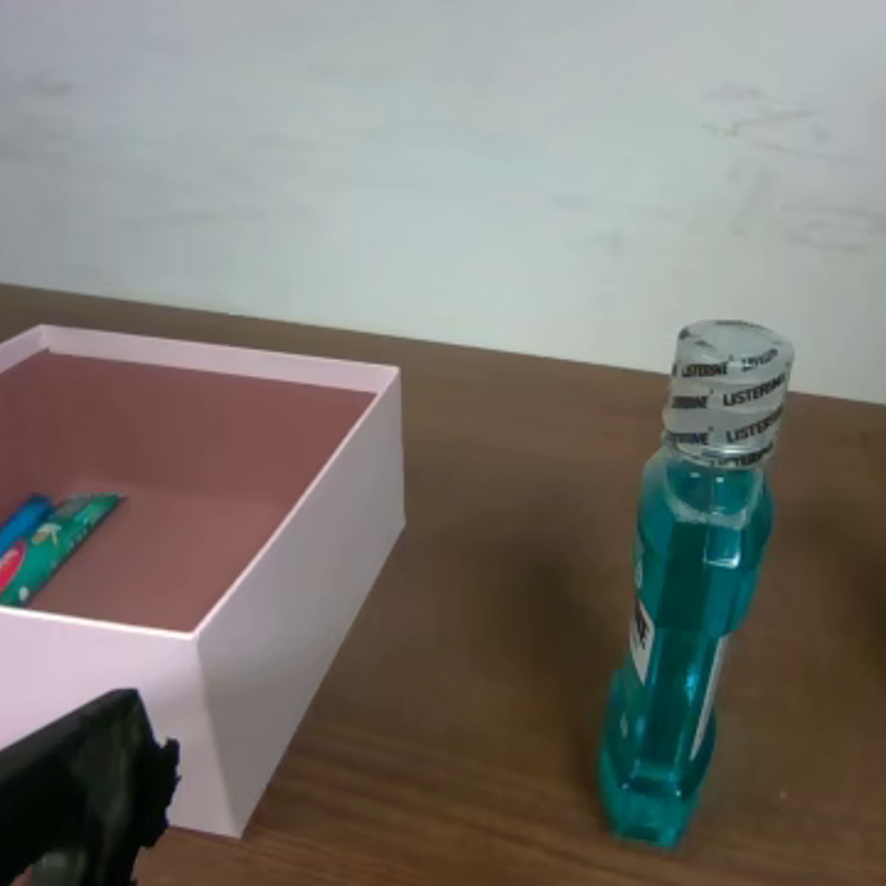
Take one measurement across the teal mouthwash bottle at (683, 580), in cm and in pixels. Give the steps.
Actual size ≈ 3.3 cm
Endpoints: (634, 573), (753, 592)
Size in pixels = √((753 − 634)² + (592 − 573)²) = 121 px
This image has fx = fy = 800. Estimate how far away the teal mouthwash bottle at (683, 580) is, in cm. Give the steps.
Depth = focal length × actual size ÷ size in pixels = 800 × 3.3 ÷ 121 = 21.8 cm
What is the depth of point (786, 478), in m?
0.50
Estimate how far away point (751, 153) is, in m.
0.54
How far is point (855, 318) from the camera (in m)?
0.58
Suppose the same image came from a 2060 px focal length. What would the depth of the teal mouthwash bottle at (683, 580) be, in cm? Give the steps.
Depth = focal length × actual size ÷ size in pixels = 2060 × 3.3 ÷ 121 = 56.2 cm
